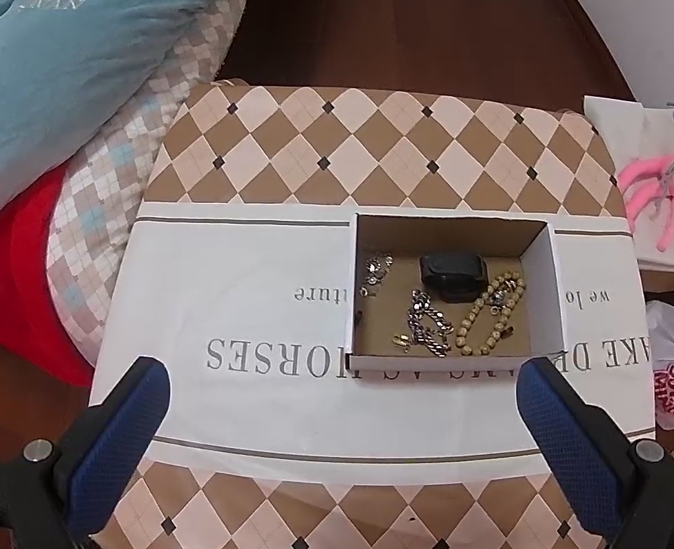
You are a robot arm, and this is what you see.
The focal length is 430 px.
Question: What's the distance from my viewpoint to the cloth-covered table near (269,293)?
A: 40.0 cm B: 28.5 cm
Answer: A

Question: Please tell me the depth of the point at (519,327) as seen from the camera.
A: 16.0 cm B: 10.4 cm C: 37.7 cm D: 24.5 cm
Answer: C

Question: Farther one, the shallow white cardboard box near (559,279) or the point at (16,325)?
A: the shallow white cardboard box near (559,279) B: the point at (16,325)
Answer: B

Question: Please verify whether the lens is less than 15 cm from the black watch near (452,275).
A: Yes B: No
Answer: B

Question: Find out if the blue quilt near (13,43) is farther than 70 cm from the camera
A: No B: Yes
Answer: A

Question: What's the depth to the point at (526,93)?
A: 108.2 cm B: 211.0 cm
Answer: A

Question: Can you tell how far the point at (329,151) is from the camera?
A: 83.3 cm B: 45.9 cm
Answer: B

